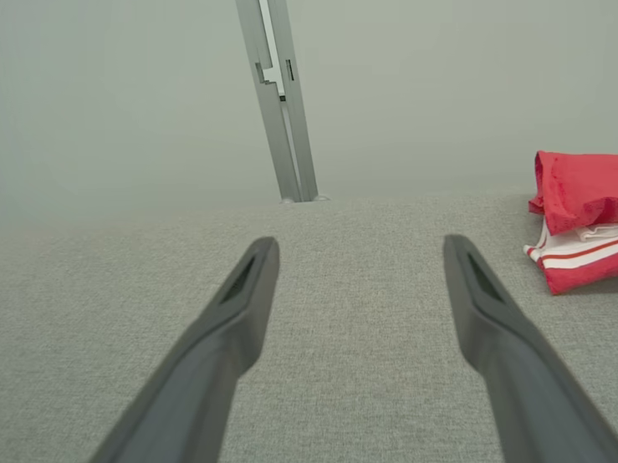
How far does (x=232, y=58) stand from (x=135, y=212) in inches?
16.31

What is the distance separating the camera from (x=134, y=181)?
89.6cm

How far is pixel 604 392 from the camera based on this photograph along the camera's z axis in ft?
0.716

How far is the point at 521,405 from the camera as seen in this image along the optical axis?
64 mm

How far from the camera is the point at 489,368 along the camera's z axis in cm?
7.7

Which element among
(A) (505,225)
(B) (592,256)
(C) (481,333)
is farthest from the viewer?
(A) (505,225)

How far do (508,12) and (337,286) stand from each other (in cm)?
56.8

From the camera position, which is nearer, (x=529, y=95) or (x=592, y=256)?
(x=592, y=256)

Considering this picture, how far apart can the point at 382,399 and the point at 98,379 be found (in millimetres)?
195

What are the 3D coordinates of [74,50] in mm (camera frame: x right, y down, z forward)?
(-431, -335, 775)

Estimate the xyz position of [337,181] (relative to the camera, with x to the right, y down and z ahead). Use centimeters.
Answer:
(5.8, -10.0, 81.8)

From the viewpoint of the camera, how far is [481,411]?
224 millimetres

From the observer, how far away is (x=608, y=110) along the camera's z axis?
0.659 m

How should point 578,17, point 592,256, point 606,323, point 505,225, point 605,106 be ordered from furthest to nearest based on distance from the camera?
point 605,106, point 578,17, point 505,225, point 592,256, point 606,323

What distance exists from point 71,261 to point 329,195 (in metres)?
0.486

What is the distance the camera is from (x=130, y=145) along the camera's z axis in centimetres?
85.5

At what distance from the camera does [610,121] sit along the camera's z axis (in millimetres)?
667

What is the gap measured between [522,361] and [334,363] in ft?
0.698

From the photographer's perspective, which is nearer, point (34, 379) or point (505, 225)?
point (34, 379)

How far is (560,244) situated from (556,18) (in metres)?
0.510

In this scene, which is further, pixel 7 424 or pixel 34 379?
pixel 34 379

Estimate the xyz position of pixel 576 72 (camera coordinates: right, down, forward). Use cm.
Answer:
(45.0, -26.8, 64.0)

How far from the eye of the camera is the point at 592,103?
0.659 metres
